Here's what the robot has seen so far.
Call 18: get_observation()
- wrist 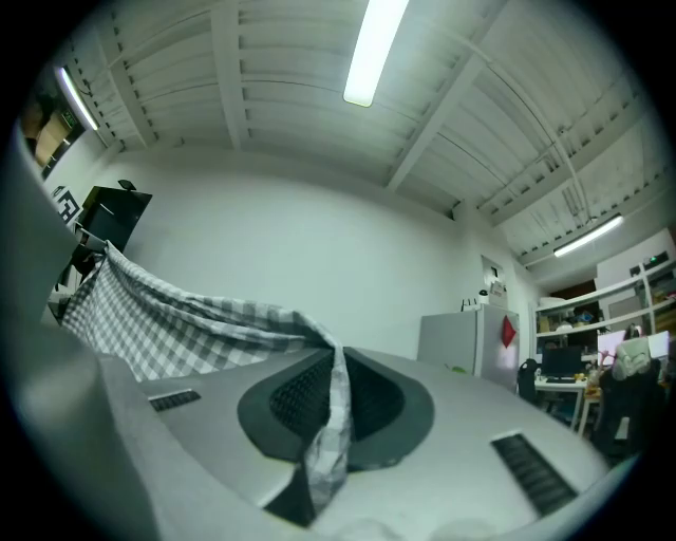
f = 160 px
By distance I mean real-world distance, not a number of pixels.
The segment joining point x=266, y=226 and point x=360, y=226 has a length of 0.8 metres.
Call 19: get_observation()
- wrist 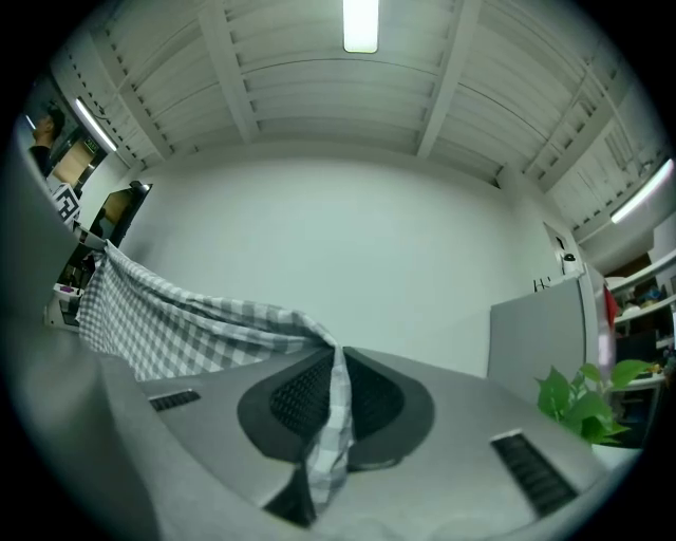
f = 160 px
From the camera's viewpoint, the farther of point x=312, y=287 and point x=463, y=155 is point x=463, y=155.
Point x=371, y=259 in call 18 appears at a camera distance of 1.2 metres.
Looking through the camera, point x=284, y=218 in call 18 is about 1.2 metres away.
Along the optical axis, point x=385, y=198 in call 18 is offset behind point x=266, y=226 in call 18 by 0.4 metres.
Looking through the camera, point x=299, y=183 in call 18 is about 1.3 metres away.
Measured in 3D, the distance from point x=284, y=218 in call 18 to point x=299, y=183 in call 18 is 0.4 metres.
